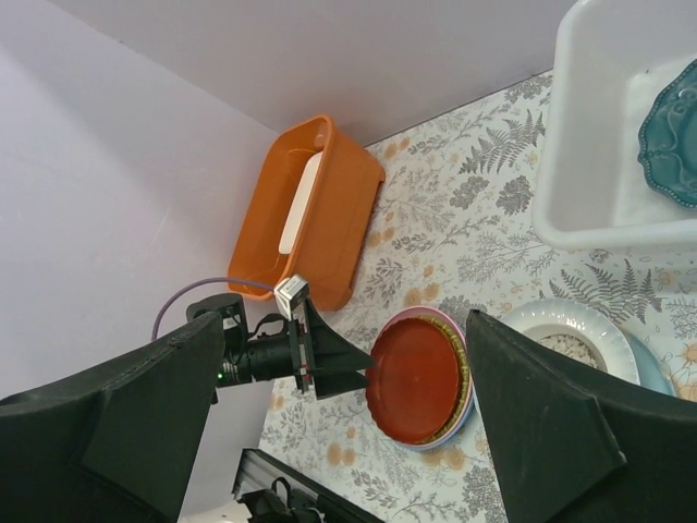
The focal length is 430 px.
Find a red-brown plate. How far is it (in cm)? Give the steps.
Location: (415, 376)
Endpoints: (398, 440), (427, 322)
Size in pixels = sqrt((427 - 398)^2 + (440 - 322)^2) = 122 px
Real size: about 16.9 cm
Distance from the camera = focal length * real size / size in pixels = 430 * 16.9 / 122 = 59.6 cm
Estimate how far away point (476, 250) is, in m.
0.649
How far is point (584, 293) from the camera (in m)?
0.505
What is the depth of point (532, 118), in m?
0.649
